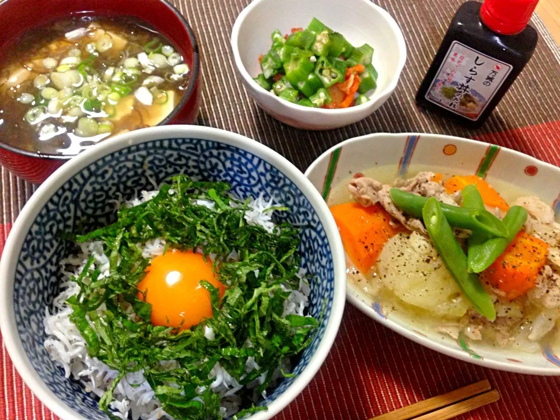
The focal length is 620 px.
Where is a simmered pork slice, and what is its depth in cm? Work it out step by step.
Pixel: (411, 185)
Edge pixels: (349, 190), (460, 199)
Apparent size = sqrt((460 - 349)^2 + (199 - 190)^2) = 111 px
Physical size ≈ 5.4 cm
Distance from the camera = focal length * physical size / apparent size = 620 * 5.4 / 111 = 30.2 cm
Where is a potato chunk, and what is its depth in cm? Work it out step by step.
Pixel: (420, 276)
Edge pixels: (386, 244), (463, 314)
Apparent size = sqrt((463 - 386)^2 + (314 - 244)^2) = 104 px
Physical size ≈ 4.7 cm
Distance from the camera = focal length * physical size / apparent size = 620 * 4.7 / 104 = 28.0 cm
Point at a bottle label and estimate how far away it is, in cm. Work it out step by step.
Pixel: (467, 81)
Edge pixels: (433, 102), (499, 60)
Apparent size = sqrt((499 - 433)^2 + (102 - 60)^2) = 78 px
Physical size ≈ 4.0 cm
Distance from the camera = focal length * physical size / apparent size = 620 * 4.0 / 78 = 31.8 cm
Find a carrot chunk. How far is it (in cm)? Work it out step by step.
Pixel: (363, 232)
Edge pixels: (352, 202), (374, 263)
Apparent size = sqrt((374 - 352)^2 + (263 - 202)^2) = 65 px
Physical size ≈ 3.1 cm
Distance from the camera = focal length * physical size / apparent size = 620 * 3.1 / 65 = 29.6 cm
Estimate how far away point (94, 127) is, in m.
0.284
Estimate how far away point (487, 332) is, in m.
0.278
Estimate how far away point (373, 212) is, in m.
0.297
